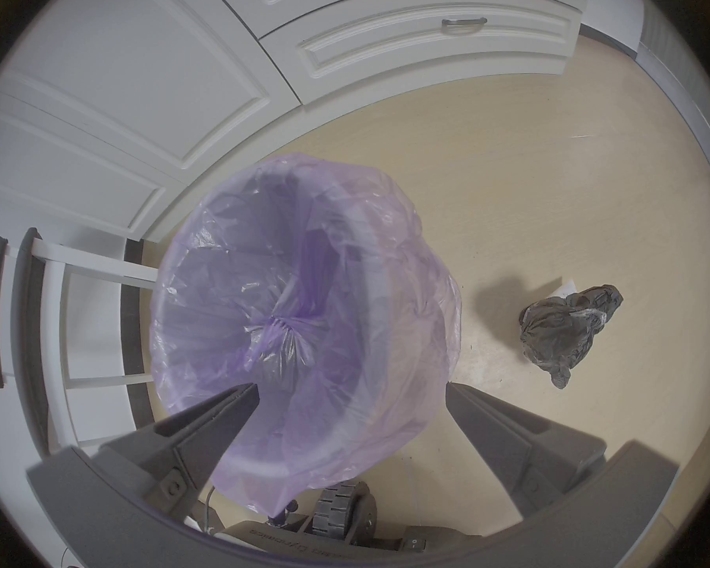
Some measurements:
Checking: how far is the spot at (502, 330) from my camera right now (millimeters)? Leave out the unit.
271

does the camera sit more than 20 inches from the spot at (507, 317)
No.

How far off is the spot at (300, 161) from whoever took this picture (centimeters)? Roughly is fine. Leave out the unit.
12

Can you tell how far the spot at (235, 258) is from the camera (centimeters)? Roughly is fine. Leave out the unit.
18

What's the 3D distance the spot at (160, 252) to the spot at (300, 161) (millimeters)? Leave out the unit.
898

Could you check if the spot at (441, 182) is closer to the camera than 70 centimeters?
Yes.

